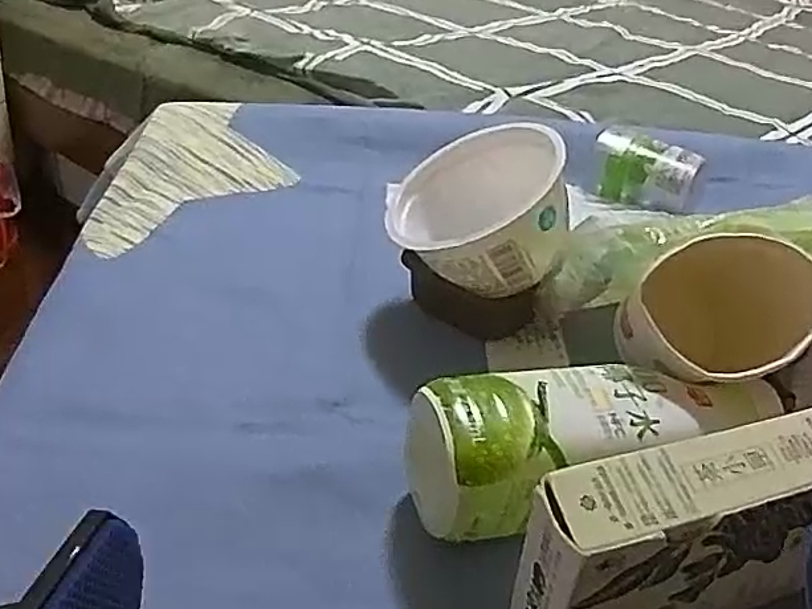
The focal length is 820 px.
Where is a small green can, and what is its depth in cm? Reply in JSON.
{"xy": [649, 166], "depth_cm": 49.9}
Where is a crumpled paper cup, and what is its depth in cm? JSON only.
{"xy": [735, 307], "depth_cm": 32.4}
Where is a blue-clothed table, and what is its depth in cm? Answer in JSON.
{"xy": [232, 433], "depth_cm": 34.0}
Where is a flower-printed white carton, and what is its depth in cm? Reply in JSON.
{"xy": [682, 552], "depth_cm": 23.0}
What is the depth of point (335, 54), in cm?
135.5
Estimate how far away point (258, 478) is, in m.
0.319
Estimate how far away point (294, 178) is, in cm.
53.3
